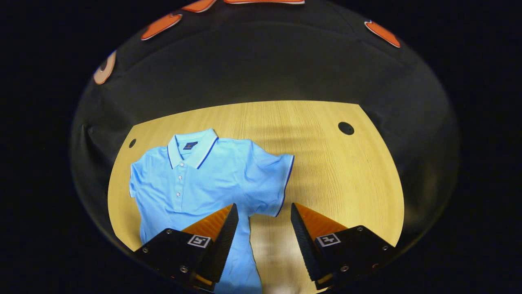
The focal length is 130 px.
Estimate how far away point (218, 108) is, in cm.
39.3
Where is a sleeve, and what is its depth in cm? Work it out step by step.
Position in the image: (265, 177)
Opposite edges: (242, 174), (286, 185)
Size in pixels = √((286 − 242)² + (185 − 174)²) = 45 px
Actual size ≈ 8.9 cm
Distance = focal length × actual size / size in pixels = 130 × 8.9 / 45 = 25.7 cm
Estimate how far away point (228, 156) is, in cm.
27.7
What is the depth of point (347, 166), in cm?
24.3
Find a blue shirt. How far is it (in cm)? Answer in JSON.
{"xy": [198, 174], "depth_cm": 25.8}
